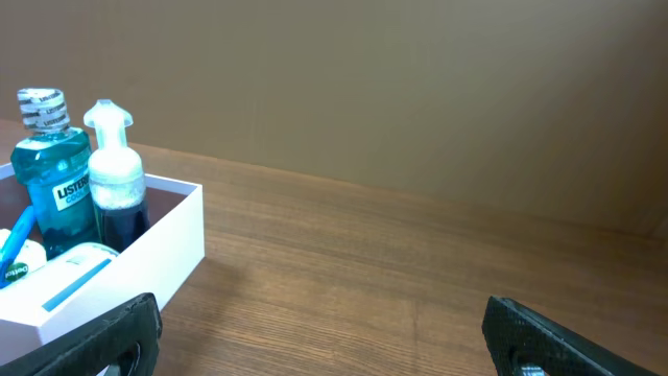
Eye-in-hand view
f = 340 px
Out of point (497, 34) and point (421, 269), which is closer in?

Point (421, 269), I think.

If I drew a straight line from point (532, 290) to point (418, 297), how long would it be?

My estimate is 6.3 inches.

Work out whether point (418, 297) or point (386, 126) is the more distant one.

Probably point (386, 126).

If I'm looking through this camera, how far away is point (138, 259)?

It's roughly 10.3 inches from the lens.

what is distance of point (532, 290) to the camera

Somewhere near 16.6 inches.

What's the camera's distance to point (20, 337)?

Close to 7.4 inches.

